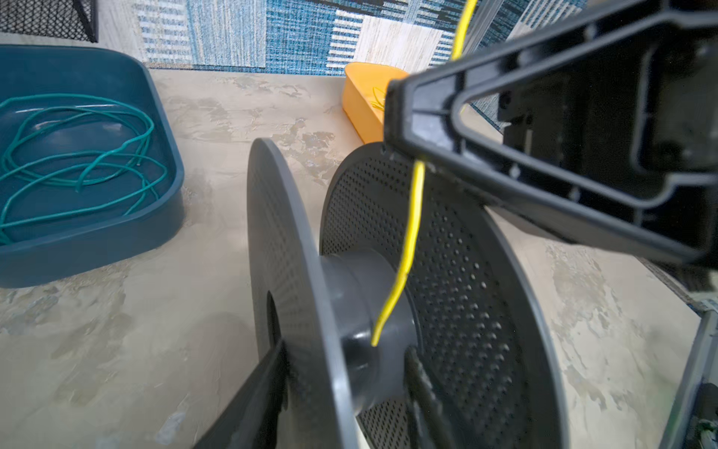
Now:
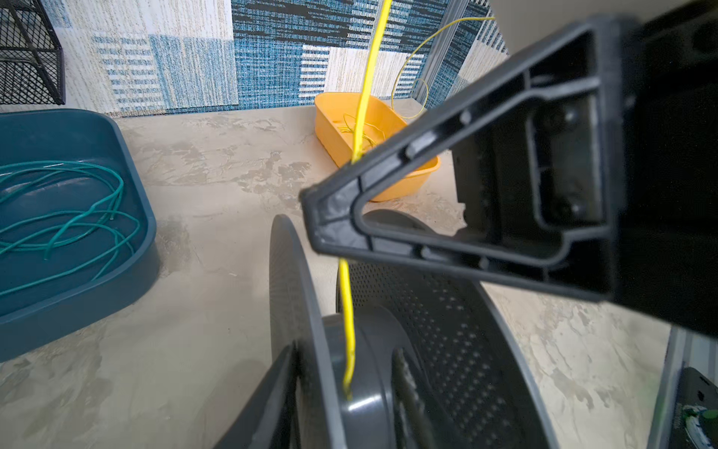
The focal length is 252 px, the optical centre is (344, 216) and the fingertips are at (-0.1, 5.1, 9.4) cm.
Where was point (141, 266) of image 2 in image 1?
[166, 211]
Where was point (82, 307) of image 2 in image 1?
[110, 242]
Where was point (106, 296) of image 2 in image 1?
[133, 234]
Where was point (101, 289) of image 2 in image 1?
[128, 226]
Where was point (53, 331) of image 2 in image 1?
[81, 263]
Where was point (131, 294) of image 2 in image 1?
[155, 238]
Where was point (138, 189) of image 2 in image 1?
[168, 135]
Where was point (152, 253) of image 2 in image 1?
[177, 201]
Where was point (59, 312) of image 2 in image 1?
[89, 243]
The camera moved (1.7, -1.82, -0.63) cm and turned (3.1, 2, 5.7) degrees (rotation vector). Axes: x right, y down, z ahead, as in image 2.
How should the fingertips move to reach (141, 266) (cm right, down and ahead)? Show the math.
Same point in image 1: (166, 211)
Lens distortion: small, but non-square pixels can throw off triangulation
Depth ~ 21.6 cm
Right of the camera ~ -17.4 cm
Down from the camera ~ 4.0 cm
From the fingertips = (right, down, depth) - fingertips = (-17.4, 4.0, 21.6) - (-0.1, 5.1, 9.4) = (-17.3, -1.1, 12.2) cm
If I closed now, would that point be between the fingertips? no
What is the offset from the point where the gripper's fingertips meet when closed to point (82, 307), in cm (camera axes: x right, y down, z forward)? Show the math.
Same point in image 1: (110, 242)
Lens distortion: small, but non-square pixels can throw off triangulation
Depth ~ 19.3 cm
Right of the camera ~ -20.1 cm
Down from the camera ~ 6.6 cm
From the fingertips = (right, down, depth) - fingertips = (-20.1, 6.6, 19.3) - (-0.1, 5.1, 9.4) = (-20.0, 1.5, 9.9) cm
If I closed now, would that point be between the fingertips? no
